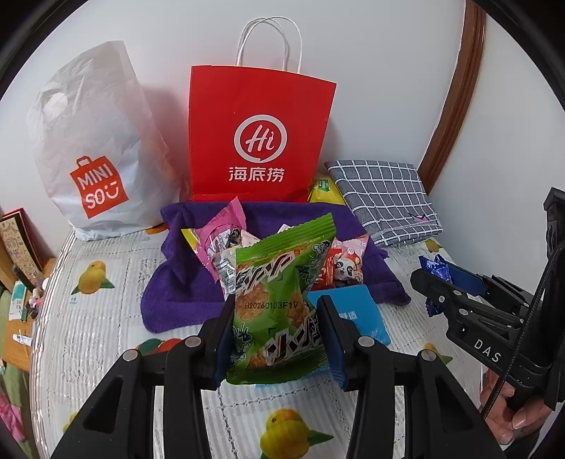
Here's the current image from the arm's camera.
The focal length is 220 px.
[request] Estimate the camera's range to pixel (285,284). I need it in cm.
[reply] Roughly 8.7 centimetres from the viewpoint.
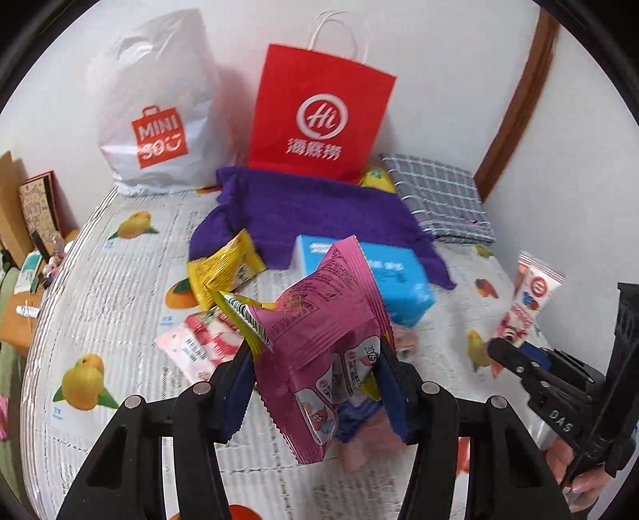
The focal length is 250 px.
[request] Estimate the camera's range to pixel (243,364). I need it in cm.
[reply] Roughly 8.9 centimetres from the viewpoint.
